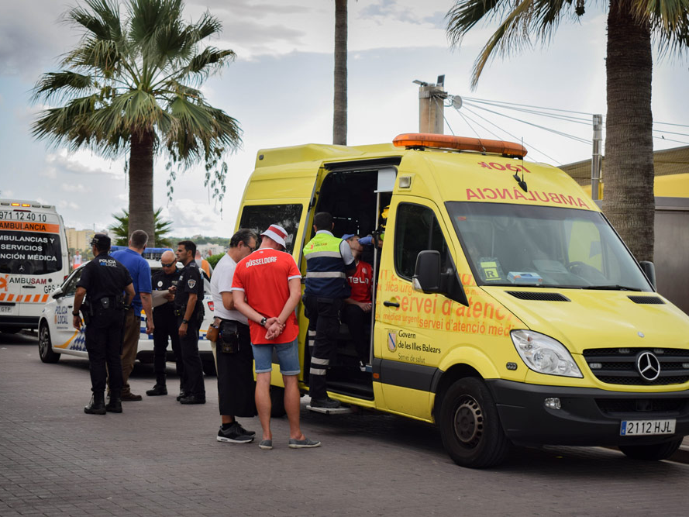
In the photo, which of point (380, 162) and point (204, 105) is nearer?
point (380, 162)

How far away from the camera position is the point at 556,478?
7.21 metres

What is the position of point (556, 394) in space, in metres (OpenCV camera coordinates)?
(1.57, 1.00, 6.86)

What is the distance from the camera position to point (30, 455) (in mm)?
7510

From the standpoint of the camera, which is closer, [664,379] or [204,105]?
[664,379]

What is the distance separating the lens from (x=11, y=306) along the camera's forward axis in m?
19.3

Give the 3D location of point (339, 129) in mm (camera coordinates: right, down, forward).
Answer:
(-97, -2701, 19392)

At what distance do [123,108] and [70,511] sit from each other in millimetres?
15480

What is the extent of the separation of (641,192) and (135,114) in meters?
11.9

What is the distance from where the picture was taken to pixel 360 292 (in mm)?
9522

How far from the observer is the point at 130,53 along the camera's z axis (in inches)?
828

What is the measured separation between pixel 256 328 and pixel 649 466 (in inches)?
140

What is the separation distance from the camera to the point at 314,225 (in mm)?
9542

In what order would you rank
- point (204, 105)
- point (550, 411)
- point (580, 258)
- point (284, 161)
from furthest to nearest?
point (204, 105) → point (284, 161) → point (580, 258) → point (550, 411)

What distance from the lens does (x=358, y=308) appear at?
9265mm

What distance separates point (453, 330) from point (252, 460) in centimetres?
196

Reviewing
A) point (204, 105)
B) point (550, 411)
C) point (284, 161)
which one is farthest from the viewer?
point (204, 105)

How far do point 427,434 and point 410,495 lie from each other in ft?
9.45

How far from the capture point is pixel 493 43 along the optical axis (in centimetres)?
1253

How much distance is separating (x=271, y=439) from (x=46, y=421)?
255 centimetres

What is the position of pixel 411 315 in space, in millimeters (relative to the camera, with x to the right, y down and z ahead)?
(580, 492, 8074)

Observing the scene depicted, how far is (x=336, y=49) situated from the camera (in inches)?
773
